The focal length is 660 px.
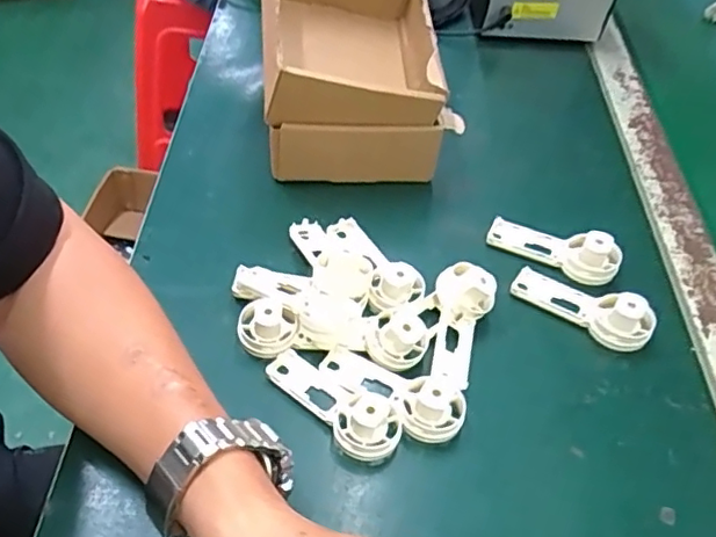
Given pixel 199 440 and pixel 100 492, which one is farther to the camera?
pixel 100 492

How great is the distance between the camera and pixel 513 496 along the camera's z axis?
382 millimetres

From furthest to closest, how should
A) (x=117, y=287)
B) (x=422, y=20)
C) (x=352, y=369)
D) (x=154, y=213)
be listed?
(x=422, y=20), (x=154, y=213), (x=352, y=369), (x=117, y=287)

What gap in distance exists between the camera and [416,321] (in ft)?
1.40

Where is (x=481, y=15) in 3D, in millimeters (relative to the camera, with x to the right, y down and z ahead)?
(131, -276, 789)

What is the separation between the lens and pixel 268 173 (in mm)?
553

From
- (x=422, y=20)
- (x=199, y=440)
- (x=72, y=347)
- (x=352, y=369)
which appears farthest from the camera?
(x=422, y=20)

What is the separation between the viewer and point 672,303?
0.50 metres

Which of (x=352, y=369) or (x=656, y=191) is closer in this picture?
(x=352, y=369)

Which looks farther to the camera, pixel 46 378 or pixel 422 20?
pixel 422 20

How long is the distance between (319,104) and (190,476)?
0.31m

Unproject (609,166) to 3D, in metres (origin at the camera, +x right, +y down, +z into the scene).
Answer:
(0.218, -0.086, 0.624)

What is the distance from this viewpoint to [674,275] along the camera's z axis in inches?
20.56

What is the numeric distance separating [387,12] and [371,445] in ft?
1.36

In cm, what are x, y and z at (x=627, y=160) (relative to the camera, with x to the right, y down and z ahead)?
(23.3, -9.1, 62.8)

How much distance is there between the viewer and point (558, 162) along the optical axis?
0.63 meters

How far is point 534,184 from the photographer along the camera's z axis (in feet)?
1.95

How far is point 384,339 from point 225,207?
0.18m

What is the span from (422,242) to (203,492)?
0.30 metres

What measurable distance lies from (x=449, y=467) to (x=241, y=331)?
0.514 ft

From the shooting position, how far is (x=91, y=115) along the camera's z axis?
1.84m

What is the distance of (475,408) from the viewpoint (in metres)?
0.42

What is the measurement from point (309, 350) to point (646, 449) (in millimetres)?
214
